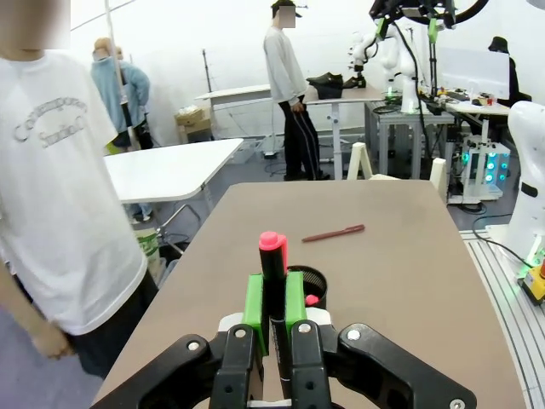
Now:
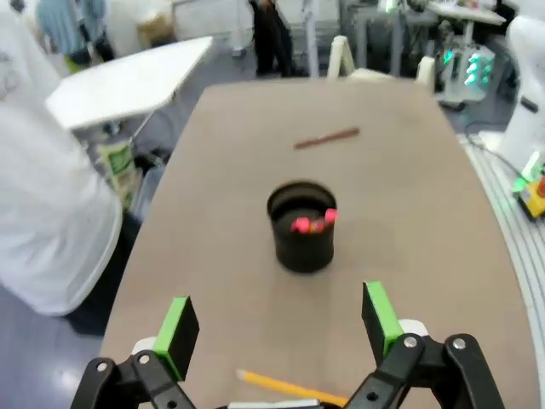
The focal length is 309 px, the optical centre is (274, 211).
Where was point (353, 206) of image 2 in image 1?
[352, 293]
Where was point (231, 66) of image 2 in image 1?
[260, 170]
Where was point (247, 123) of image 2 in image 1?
[264, 217]
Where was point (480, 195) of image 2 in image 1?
[476, 280]
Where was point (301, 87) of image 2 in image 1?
[318, 185]
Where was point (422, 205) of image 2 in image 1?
[418, 292]
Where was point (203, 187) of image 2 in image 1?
[218, 269]
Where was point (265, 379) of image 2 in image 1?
out of view
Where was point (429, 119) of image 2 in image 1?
[432, 215]
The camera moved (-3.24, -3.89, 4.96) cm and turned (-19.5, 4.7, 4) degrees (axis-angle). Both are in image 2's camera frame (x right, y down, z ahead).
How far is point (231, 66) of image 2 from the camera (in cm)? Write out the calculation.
Match in image 1: (260, 170)
Lens distortion: too large to triangulate
Depth by eye ≈ 311.2 cm
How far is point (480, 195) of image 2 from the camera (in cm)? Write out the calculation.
Match in image 1: (476, 280)
Lens distortion: too large to triangulate
Depth by eye ≈ 45.7 cm
